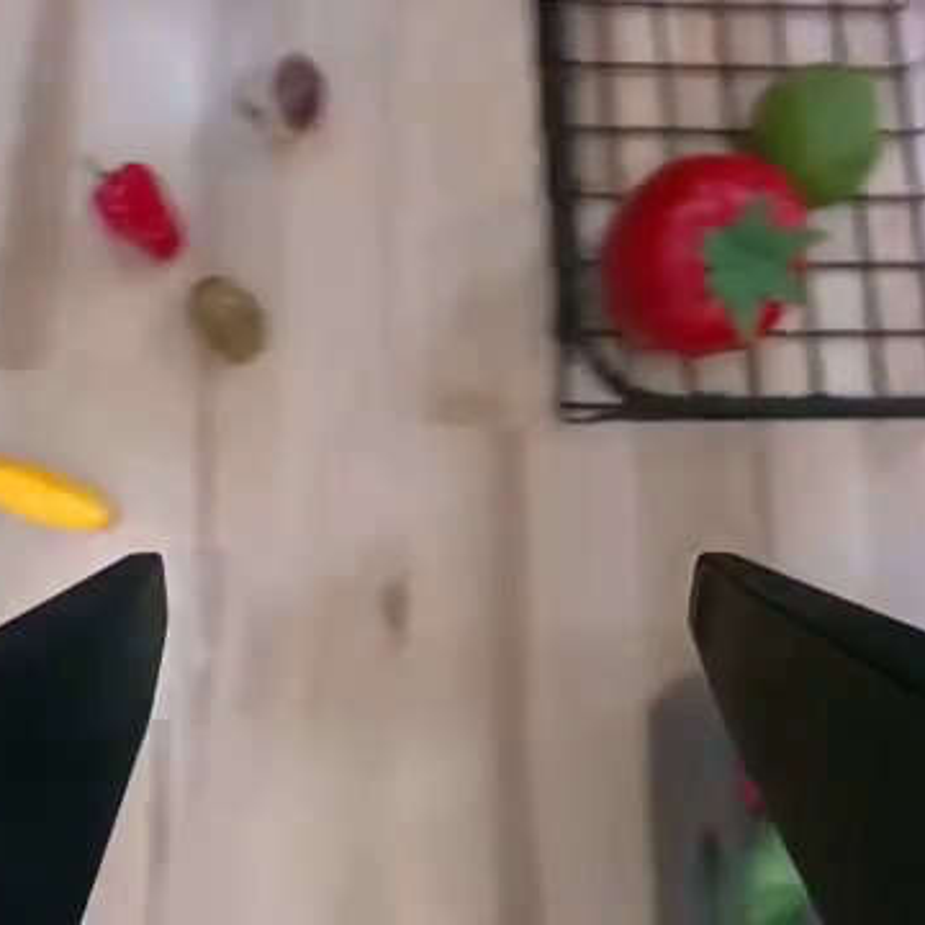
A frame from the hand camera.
(1) How far should the jaws open to grab the red tomato-like toy near [710, 240], in mm? Leave out the unit.
Solution: 63
(2) At what distance from the camera does the red tomato-like toy near [710, 240] appear, in mm? Leave out the unit.
Solution: 262
